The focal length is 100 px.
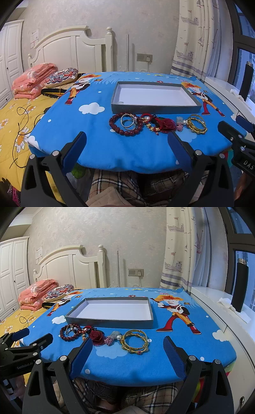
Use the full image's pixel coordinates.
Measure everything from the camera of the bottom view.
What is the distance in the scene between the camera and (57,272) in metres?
1.09

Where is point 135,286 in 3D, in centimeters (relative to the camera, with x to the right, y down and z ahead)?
(9.1, -30.2, 111.7)

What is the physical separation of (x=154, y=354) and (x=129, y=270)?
3.324ft

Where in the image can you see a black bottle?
(240, 285)

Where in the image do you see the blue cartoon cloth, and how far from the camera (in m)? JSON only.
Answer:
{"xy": [183, 343], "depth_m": 0.217}

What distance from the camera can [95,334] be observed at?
23.5 centimetres

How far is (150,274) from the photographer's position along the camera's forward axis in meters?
1.03

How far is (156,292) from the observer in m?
0.57

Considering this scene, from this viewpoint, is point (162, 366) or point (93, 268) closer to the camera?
point (162, 366)

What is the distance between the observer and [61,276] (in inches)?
43.67

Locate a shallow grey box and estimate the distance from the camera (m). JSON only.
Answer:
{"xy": [110, 322], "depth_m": 0.279}

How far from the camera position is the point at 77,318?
0.28 meters

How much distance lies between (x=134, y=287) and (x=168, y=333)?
17.81 inches

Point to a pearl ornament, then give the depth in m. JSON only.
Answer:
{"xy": [118, 337], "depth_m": 0.241}

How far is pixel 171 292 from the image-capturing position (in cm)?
58.9

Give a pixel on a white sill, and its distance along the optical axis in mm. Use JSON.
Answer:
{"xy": [212, 301], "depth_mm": 301}

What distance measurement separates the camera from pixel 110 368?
0.17 meters

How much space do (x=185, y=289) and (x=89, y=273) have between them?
103.1 centimetres

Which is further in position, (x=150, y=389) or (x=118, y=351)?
(x=150, y=389)

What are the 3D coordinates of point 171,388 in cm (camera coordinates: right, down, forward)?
(13.9, 24.4, 22.2)

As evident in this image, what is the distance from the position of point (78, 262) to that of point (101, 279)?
0.41 metres

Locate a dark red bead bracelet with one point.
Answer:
(68, 338)

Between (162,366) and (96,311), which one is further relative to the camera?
(96,311)
